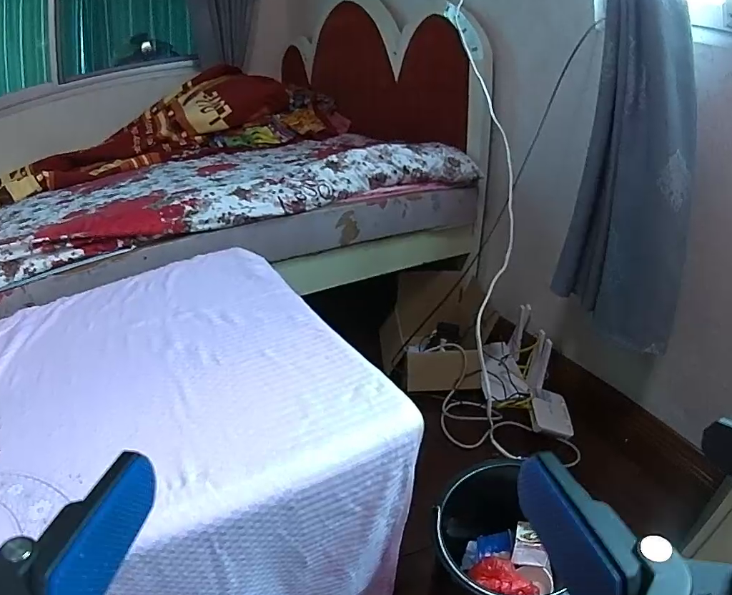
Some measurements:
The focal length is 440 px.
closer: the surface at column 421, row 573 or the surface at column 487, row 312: surface at column 421, row 573
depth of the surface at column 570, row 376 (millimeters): 1094
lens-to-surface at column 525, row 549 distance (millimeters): 499
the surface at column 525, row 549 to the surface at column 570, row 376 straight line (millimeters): 697
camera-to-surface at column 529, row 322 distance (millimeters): 1215
